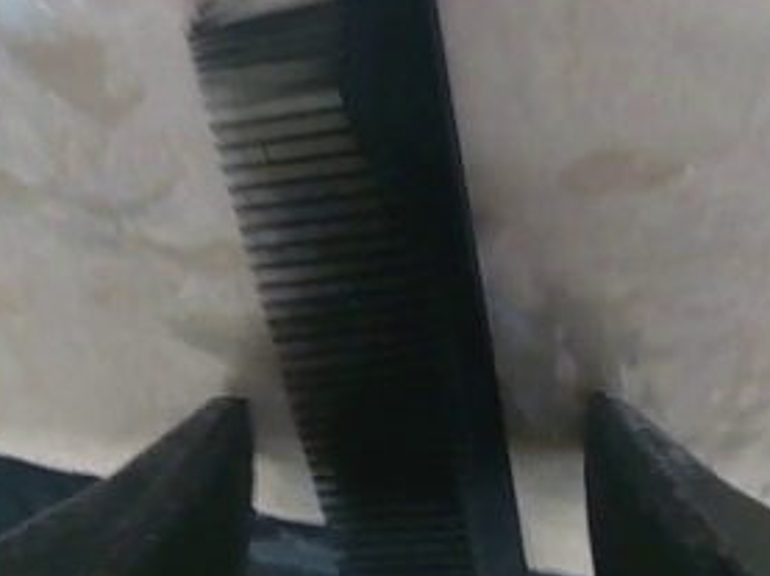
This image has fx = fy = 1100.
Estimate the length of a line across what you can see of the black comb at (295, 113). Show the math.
Actual size ≈ 2.8 cm
Opposite edges: (214, 136), (445, 73)
Size in the image = √((445 − 214)² + (136 − 73)²) = 239 px
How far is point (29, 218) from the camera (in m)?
0.13
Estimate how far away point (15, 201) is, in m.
0.13
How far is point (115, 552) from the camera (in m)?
0.09
